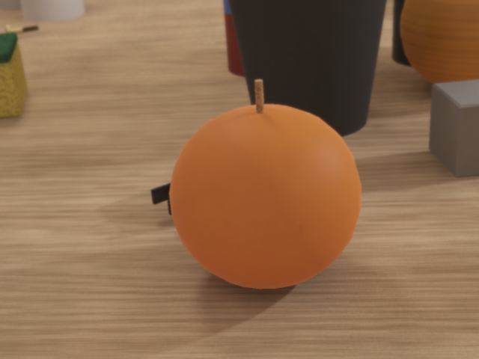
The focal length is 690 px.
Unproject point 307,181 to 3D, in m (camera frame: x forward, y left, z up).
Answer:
(0.197, -0.020, -0.001)

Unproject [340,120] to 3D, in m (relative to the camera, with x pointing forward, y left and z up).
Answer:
(0.338, -0.049, 0.029)

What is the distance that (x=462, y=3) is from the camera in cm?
35.1

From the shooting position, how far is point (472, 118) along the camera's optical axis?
0.28 metres

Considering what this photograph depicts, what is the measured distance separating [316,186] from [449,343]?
0.06 m

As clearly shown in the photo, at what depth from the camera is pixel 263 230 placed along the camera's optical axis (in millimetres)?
196

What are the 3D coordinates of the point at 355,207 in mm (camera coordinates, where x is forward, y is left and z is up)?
(211, -35, -9)

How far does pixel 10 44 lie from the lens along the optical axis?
41.1 cm

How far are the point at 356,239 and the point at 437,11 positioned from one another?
164mm

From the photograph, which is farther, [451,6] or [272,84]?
[451,6]

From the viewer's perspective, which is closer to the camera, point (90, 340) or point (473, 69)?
point (90, 340)

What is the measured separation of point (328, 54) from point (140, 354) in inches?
6.87

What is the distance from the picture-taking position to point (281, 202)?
19.4 centimetres

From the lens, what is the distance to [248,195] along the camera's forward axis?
7.67 inches

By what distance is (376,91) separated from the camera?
0.41 m

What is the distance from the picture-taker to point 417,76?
1.404ft

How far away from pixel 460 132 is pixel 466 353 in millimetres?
118

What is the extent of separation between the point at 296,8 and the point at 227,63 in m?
0.18

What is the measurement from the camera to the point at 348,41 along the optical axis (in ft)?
1.04

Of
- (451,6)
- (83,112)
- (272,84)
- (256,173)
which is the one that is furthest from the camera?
(83,112)

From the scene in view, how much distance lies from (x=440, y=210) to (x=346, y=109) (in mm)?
87

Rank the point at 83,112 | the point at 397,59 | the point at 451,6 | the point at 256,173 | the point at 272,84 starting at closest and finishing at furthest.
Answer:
the point at 256,173 < the point at 272,84 < the point at 451,6 < the point at 83,112 < the point at 397,59

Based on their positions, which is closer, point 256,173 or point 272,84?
point 256,173
